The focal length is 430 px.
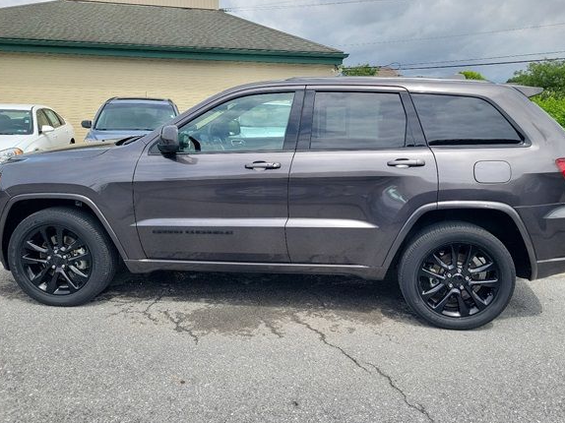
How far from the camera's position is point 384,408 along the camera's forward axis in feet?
7.84

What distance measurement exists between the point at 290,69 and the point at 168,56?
149 inches

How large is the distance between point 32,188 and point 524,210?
367cm

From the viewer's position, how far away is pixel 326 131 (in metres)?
3.27

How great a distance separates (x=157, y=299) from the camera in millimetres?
3758

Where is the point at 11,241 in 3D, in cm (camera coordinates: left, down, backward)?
(216, 24, -349)

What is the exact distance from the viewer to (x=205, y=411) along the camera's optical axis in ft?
7.72

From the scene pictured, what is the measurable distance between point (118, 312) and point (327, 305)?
1694 mm

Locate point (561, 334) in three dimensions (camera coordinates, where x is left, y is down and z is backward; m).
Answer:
(-2.06, 0.91, -3.20)

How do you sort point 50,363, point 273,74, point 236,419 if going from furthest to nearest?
point 273,74 > point 50,363 > point 236,419

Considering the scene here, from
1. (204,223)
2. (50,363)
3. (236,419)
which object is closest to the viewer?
(236,419)

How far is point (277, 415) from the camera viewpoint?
2331 mm

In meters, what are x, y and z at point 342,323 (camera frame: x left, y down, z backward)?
(-0.46, 0.86, -3.35)

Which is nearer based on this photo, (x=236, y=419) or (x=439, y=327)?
(x=236, y=419)

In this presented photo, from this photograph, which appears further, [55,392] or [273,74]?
[273,74]

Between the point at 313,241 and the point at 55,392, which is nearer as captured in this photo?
the point at 55,392

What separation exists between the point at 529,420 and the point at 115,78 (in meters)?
13.6

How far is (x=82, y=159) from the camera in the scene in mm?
3420

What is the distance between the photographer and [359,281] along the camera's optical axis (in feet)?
13.7

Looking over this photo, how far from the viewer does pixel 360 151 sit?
3.18 metres

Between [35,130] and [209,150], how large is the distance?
20.5 ft

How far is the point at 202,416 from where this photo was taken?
2314 mm

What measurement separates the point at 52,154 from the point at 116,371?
1.87 metres
